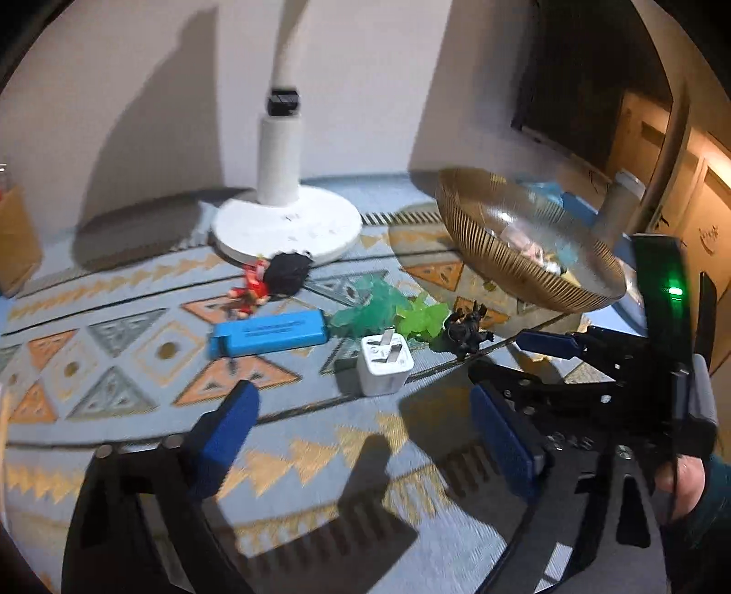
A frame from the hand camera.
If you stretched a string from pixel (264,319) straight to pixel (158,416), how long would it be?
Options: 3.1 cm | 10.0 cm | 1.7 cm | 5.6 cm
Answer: 10.0 cm
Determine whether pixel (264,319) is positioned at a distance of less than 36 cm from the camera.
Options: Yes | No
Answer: Yes
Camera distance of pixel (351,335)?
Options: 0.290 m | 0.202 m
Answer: 0.202 m
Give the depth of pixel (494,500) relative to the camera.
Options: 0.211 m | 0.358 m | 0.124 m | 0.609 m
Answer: 0.124 m
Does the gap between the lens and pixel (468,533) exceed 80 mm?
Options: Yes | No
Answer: Yes
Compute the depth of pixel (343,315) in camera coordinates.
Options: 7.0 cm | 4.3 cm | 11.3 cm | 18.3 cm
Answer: 18.3 cm
